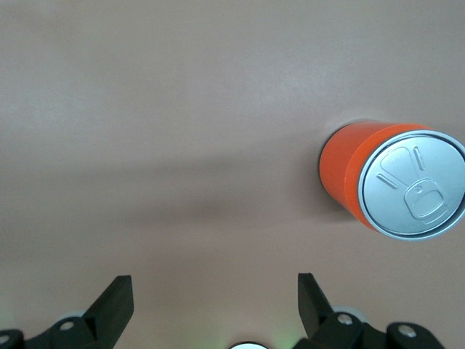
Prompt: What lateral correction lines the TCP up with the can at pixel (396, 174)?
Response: right: 24.8 centimetres

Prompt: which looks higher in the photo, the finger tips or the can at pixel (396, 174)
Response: the can at pixel (396, 174)

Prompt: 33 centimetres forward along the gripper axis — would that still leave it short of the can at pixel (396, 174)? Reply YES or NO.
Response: NO

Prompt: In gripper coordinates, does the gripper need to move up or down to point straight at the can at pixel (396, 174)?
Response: up

